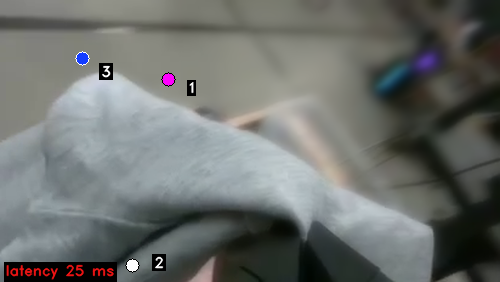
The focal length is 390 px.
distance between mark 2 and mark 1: 2.126 m
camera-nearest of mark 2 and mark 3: Mark 2
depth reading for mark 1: 2.160 m
